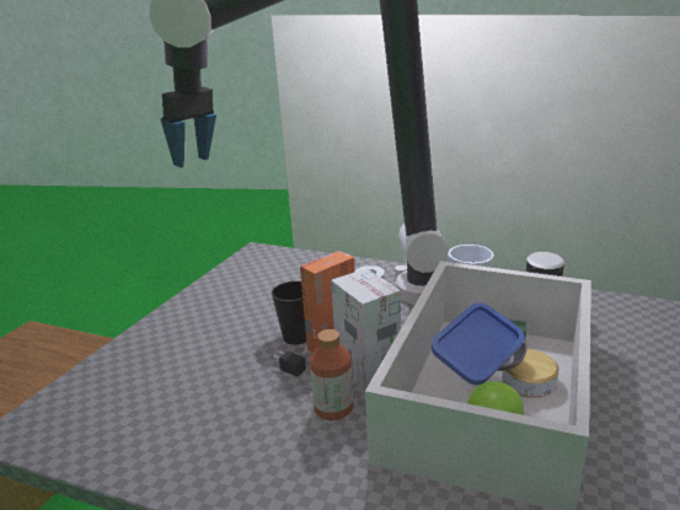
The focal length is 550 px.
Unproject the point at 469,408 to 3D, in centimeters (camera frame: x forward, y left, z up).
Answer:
(63.0, -15.1, -17.9)

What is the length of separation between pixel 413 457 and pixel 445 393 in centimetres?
16.6

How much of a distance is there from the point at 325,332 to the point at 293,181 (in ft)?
2.770

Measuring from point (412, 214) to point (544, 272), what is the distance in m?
0.260

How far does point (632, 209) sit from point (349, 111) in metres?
0.726

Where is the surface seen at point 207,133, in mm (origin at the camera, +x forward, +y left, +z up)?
(958, 221, 205)

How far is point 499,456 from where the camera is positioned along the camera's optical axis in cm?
63.3

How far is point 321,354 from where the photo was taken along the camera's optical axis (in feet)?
2.535

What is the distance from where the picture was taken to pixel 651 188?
1.176m

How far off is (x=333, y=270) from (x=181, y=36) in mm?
414

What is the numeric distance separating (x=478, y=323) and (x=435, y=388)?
0.420 ft

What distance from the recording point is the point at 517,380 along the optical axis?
80.4cm

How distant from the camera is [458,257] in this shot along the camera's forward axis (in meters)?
1.157

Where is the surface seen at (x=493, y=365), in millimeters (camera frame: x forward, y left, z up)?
(740, -211, -152)

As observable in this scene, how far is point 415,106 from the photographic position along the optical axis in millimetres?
932

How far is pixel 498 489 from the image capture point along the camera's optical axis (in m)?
0.654

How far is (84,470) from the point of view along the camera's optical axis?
2.491 ft

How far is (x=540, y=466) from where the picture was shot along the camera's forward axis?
0.615m
